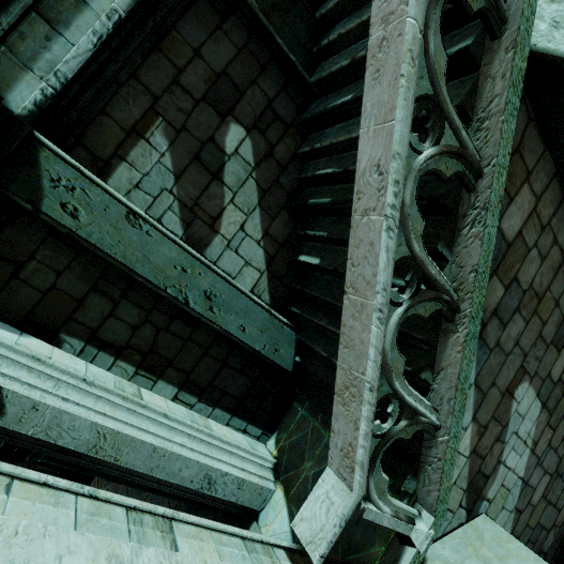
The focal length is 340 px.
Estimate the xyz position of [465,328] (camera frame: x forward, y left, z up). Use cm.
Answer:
(293, -155, -39)

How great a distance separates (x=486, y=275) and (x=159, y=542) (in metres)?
3.10

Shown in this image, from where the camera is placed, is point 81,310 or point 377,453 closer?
point 377,453

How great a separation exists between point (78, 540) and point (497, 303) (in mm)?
3730

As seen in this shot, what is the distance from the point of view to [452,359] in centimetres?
304

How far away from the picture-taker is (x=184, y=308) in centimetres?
422

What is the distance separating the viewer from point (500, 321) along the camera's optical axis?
352 cm

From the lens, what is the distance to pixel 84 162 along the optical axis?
12.0ft

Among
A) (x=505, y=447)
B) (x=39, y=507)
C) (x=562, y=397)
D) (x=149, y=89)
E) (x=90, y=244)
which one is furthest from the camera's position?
(x=562, y=397)

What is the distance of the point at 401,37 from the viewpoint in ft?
6.82

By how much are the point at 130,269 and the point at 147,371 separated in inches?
56.2

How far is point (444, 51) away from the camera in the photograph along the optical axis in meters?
2.40

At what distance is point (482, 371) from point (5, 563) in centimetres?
384

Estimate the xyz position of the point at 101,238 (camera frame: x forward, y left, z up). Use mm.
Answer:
(3660, 1948, 469)

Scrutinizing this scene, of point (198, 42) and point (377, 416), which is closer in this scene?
point (377, 416)

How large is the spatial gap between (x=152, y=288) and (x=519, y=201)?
3919 mm

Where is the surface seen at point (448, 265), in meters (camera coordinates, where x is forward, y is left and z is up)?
(3.03, -1.46, 0.14)

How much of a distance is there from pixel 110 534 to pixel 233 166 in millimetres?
3900

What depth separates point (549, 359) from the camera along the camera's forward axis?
4.20 m

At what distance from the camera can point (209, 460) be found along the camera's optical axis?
405 cm

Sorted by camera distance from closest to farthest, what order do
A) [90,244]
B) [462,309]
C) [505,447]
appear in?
[462,309]
[90,244]
[505,447]

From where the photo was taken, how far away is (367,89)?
7.68 ft

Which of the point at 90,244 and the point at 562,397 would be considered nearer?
the point at 90,244
